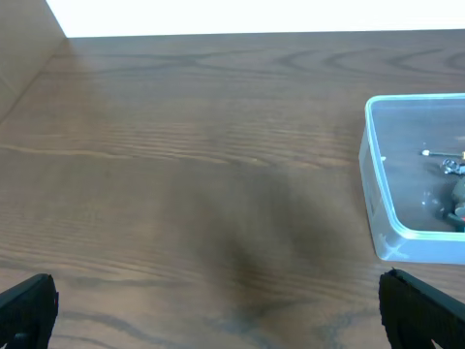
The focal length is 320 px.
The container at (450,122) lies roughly 42.9 cm from the fingertips.
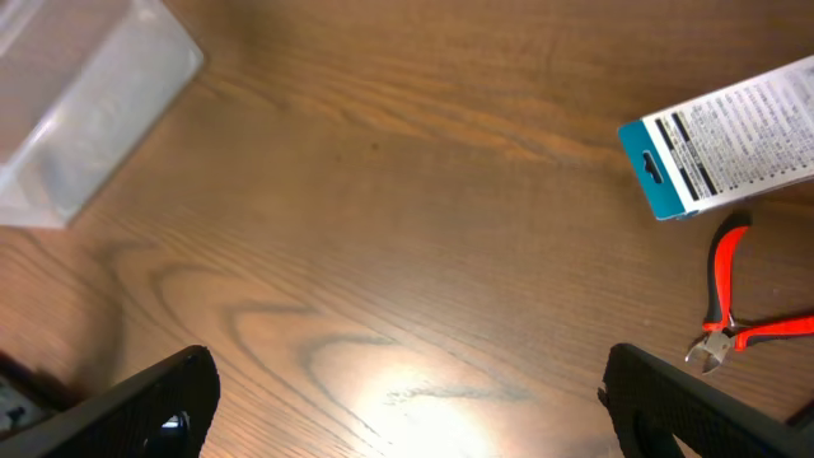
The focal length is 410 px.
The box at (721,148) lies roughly 29.4 cm from the fingertips.
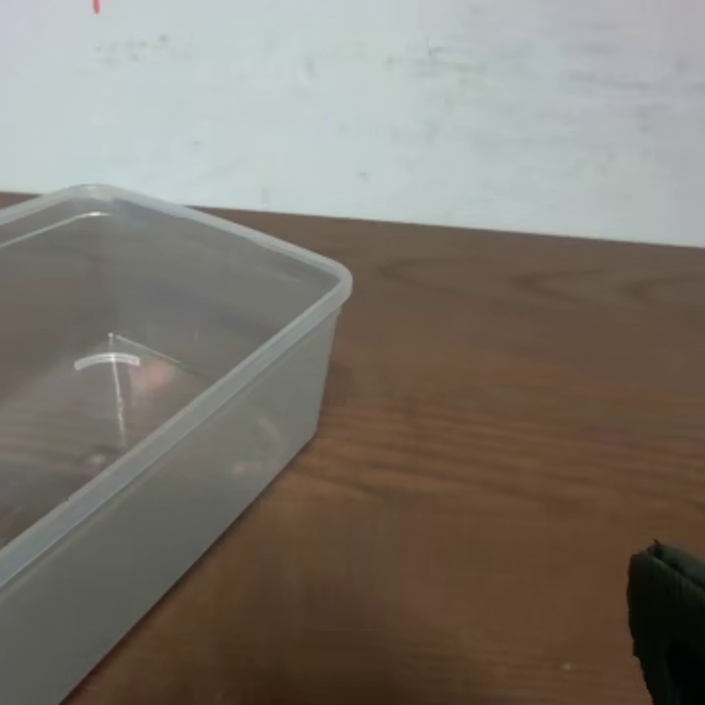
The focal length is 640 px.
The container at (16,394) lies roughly 31.7 cm from the fingertips.
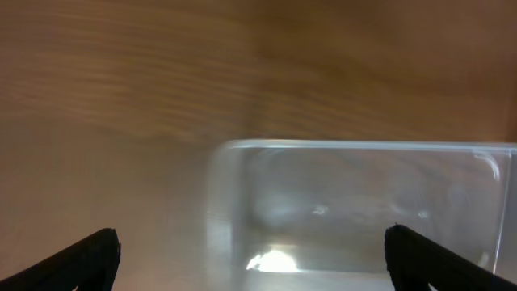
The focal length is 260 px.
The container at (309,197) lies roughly 23.3 cm from the fingertips.
